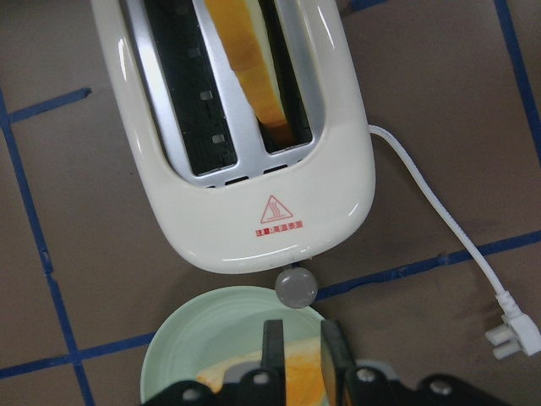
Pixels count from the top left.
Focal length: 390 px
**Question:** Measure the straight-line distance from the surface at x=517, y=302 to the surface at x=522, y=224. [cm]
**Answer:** 6.9

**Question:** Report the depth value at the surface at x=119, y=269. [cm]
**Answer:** 37.9

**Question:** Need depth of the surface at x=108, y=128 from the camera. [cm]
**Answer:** 37.7

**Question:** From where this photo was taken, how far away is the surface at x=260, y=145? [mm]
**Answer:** 210

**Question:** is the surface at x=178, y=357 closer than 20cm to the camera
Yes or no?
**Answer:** No.

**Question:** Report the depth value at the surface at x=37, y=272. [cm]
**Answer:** 38.8

